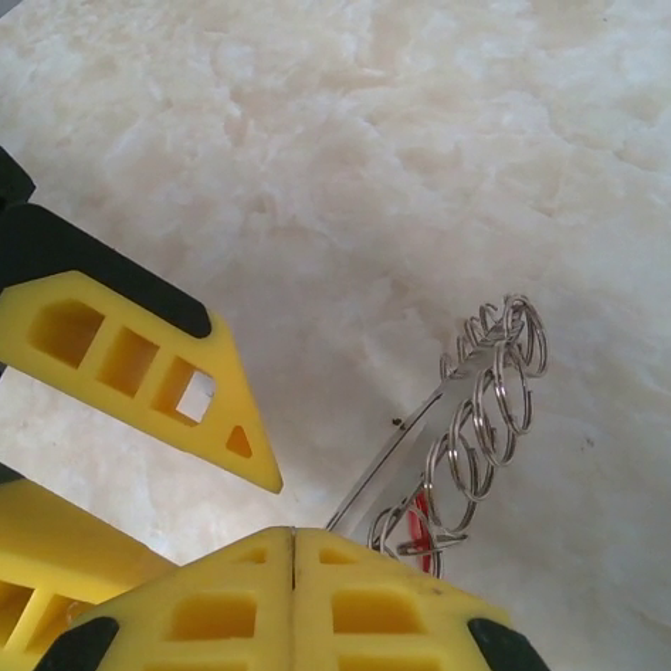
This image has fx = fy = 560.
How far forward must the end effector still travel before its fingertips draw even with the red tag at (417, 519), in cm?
9.8 cm
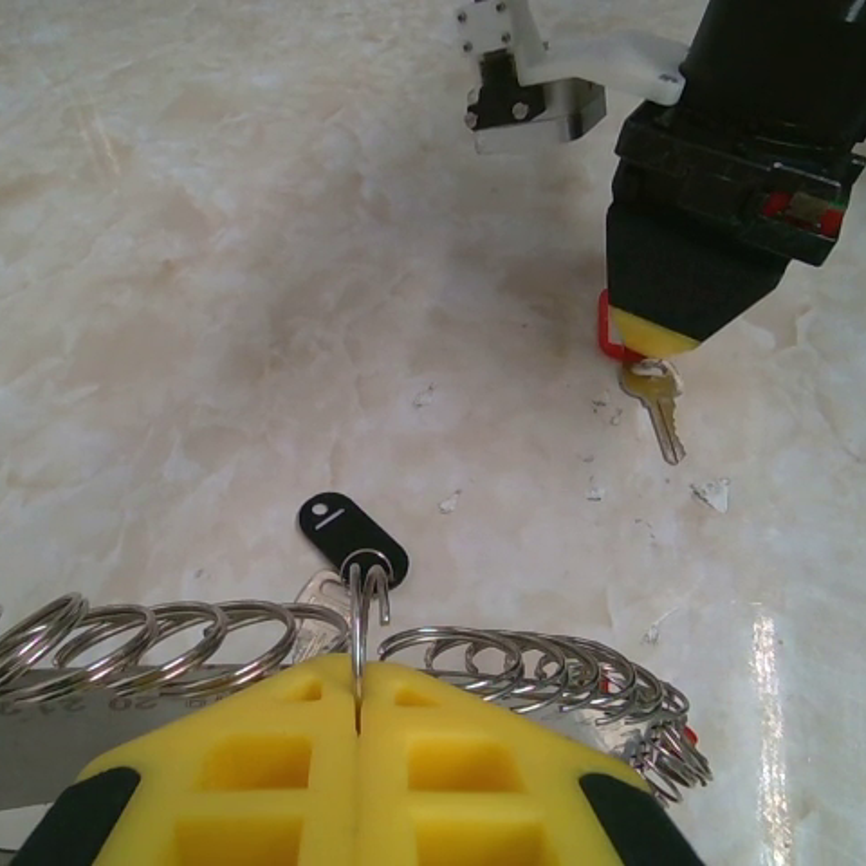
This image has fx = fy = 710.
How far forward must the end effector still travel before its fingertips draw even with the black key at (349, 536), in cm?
14.4 cm
